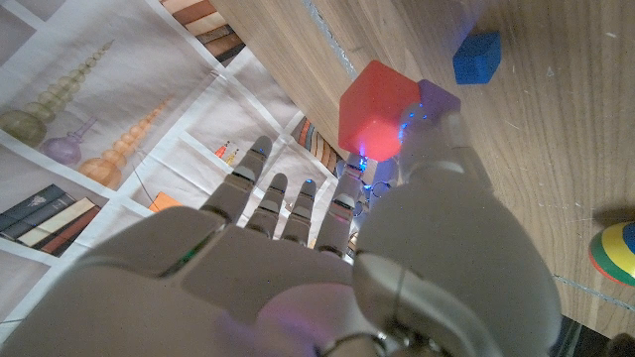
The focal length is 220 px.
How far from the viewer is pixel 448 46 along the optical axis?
0.682 feet

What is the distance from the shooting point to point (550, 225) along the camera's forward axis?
1.019 feet

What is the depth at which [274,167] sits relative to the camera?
554 millimetres

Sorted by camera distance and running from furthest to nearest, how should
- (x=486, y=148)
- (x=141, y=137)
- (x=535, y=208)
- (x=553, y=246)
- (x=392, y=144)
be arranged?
(x=141, y=137) > (x=553, y=246) > (x=535, y=208) > (x=486, y=148) > (x=392, y=144)

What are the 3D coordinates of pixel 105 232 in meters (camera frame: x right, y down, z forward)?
(-0.411, 0.081, 0.423)

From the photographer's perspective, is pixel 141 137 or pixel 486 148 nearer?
pixel 486 148

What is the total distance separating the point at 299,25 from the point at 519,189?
36.7cm

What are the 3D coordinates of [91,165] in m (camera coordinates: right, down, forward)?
(-0.410, -0.035, 0.397)

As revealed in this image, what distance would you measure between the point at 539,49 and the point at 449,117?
104 mm

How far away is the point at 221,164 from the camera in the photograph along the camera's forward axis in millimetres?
502

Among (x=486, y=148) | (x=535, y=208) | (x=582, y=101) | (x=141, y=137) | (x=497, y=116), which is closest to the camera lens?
(x=582, y=101)

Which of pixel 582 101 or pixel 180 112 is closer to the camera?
pixel 582 101

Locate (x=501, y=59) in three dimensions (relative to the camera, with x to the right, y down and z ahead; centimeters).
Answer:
(15.3, -10.0, 18.8)

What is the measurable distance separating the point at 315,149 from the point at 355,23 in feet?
1.189

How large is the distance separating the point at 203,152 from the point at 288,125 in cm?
20.5

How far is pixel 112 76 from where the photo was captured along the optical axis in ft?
1.293

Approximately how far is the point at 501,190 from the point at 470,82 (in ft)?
0.654

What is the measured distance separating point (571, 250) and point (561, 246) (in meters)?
0.011

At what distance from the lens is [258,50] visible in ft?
1.499

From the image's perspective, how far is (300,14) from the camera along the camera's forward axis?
11.81 inches

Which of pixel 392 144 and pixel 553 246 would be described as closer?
pixel 392 144

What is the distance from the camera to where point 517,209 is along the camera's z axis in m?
0.327

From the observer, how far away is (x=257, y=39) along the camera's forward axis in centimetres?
42.7
